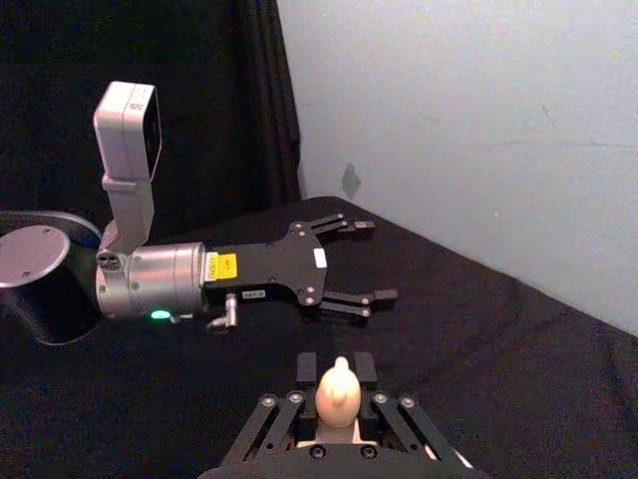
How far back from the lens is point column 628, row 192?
I'd say 35.8 cm.

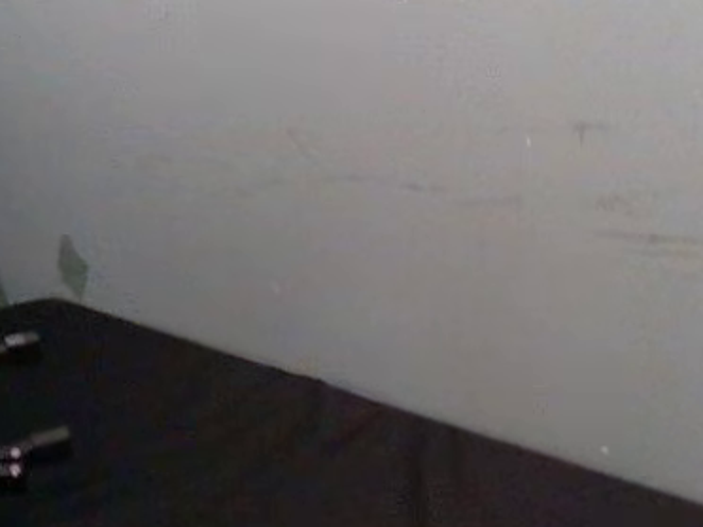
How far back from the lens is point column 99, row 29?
I'd say 65.4 cm.

